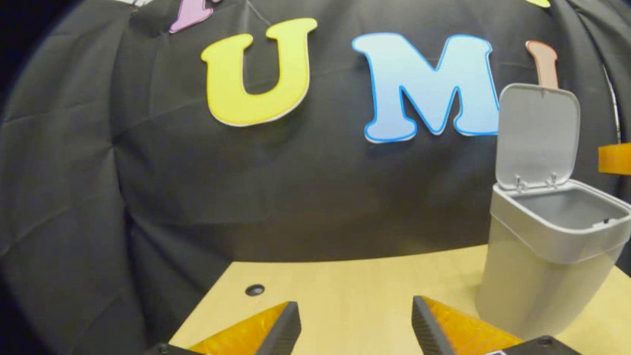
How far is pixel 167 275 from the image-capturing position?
53.2 cm

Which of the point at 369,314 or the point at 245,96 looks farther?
the point at 245,96

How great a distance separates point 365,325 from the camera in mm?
303

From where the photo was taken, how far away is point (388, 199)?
0.445 meters

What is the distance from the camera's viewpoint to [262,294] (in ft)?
1.316

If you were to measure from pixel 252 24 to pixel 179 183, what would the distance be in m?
0.432

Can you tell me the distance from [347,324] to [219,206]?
0.368 metres

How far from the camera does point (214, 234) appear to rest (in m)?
0.516

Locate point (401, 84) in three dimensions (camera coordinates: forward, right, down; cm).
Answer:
(38.3, 14.5, -19.0)

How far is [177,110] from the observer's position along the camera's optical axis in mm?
482

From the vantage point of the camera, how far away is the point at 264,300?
15.16 inches

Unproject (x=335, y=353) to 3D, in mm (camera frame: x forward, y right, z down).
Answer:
(264, 17, 283)

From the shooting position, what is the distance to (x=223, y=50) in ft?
1.452

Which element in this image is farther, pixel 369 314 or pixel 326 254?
pixel 326 254

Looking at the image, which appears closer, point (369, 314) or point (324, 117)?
point (369, 314)

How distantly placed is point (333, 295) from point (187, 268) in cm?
40.5

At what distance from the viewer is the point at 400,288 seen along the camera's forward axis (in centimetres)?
36.3

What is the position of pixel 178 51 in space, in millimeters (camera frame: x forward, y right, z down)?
(473, -364, -367)

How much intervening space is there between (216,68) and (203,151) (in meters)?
0.203

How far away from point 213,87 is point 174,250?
1.491 ft

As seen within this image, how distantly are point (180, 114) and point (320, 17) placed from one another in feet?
1.235
